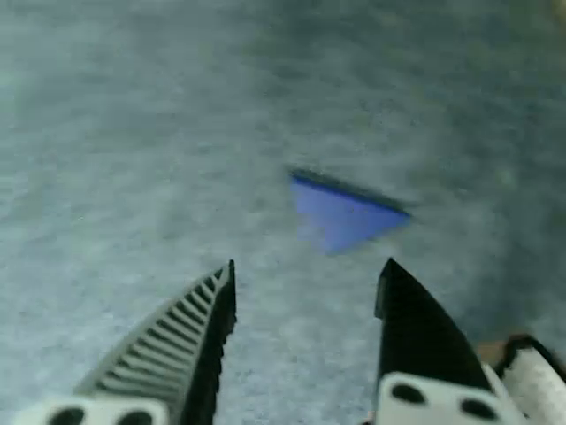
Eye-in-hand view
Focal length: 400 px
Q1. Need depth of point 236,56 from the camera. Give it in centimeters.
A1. Looks like 18.4 centimeters.

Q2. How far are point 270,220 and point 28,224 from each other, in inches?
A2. I'd say 5.1 inches.

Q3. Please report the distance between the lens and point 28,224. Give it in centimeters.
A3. Maybe 21.6 centimeters.

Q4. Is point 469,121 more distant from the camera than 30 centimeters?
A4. No

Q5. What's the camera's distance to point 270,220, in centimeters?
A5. It's roughly 21.1 centimeters from the lens.

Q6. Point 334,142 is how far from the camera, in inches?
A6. Approximately 7.8 inches.

